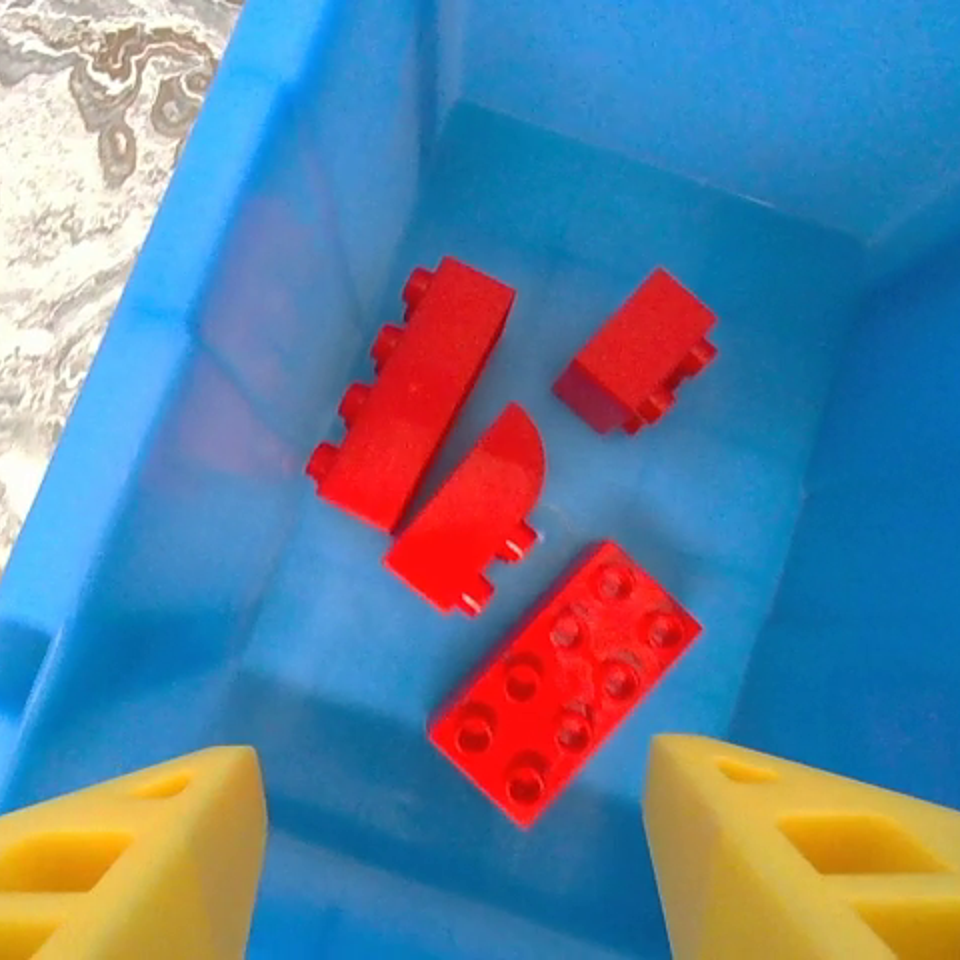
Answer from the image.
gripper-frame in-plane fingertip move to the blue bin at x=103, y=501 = Left: 4.4 centimetres, up: 2.8 centimetres
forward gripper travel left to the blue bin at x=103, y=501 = 1.8 centimetres
